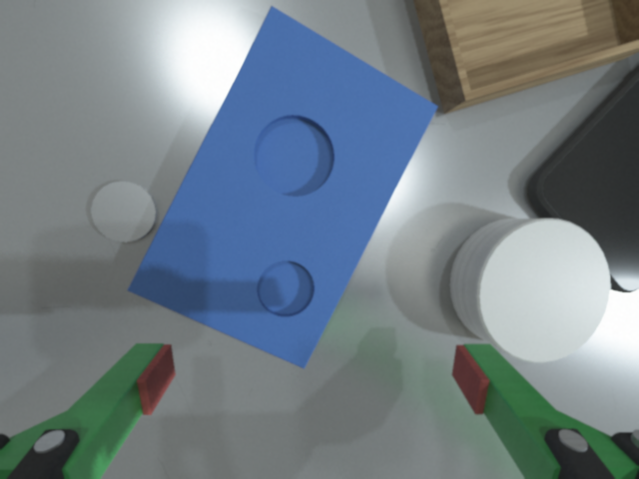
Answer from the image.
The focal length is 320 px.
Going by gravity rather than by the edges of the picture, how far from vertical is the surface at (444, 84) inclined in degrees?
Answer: 0
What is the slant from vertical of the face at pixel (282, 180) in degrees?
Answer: 90
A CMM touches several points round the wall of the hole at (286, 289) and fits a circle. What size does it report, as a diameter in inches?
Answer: 1
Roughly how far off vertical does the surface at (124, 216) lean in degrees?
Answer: 90
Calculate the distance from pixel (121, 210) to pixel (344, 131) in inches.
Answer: 4
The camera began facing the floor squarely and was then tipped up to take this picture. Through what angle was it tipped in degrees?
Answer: 8
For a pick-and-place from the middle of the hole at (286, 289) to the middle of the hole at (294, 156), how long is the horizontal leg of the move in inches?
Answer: 2
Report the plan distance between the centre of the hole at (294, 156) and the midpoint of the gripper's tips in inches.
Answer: 3
